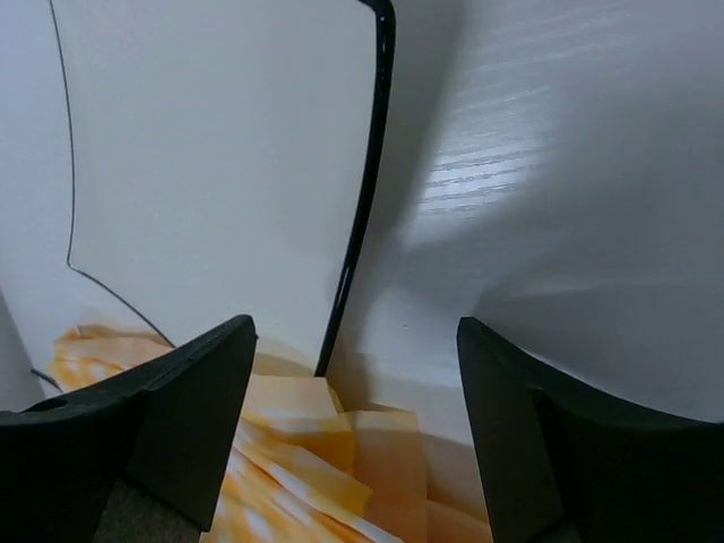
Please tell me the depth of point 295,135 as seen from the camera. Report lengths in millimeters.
168 millimeters
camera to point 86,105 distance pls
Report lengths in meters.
0.26 meters
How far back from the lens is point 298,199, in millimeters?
179 millimeters
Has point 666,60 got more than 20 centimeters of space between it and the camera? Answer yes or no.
no
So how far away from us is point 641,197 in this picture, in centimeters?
11 centimeters
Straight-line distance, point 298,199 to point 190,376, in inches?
4 inches
